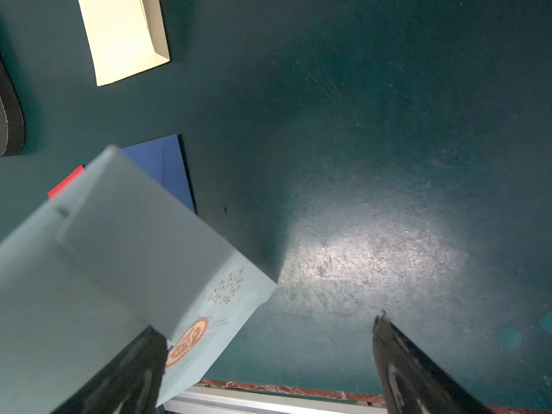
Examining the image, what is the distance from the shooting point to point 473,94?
155 mm

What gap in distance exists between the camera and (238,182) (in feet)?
0.749

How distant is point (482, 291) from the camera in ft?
0.589

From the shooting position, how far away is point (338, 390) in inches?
9.63

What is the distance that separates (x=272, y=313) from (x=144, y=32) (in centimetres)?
30.1

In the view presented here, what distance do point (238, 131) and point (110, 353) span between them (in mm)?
178

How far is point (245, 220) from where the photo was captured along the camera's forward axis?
9.28 inches

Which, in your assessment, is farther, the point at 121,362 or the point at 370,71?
the point at 370,71

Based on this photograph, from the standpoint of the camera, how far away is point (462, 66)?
0.153 meters

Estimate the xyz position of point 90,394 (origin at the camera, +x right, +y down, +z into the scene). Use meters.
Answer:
(-0.052, 0.049, 0.064)

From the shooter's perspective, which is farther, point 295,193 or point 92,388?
point 295,193

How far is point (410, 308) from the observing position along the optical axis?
20.0 centimetres

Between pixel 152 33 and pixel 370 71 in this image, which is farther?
pixel 152 33

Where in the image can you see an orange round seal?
(193, 338)

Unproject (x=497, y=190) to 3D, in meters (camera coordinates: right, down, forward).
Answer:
(0.148, -0.011, 0.162)

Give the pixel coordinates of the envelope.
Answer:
(108,268)

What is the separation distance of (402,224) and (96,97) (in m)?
0.354

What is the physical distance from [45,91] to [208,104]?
10.47 inches

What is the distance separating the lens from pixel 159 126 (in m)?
0.246
